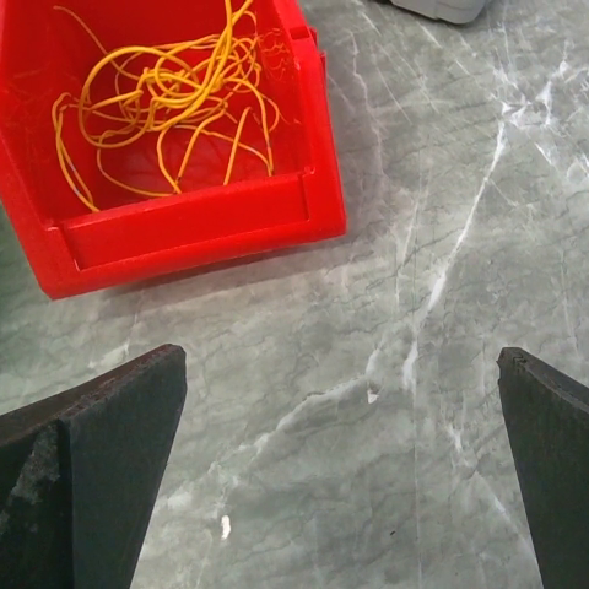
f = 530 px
- lateral move to align with the red bin at (131, 242) (cm; use signs: + is left): 8
- the red bin at (131, 242) ahead of fingertips along the approach axis (cm): 6
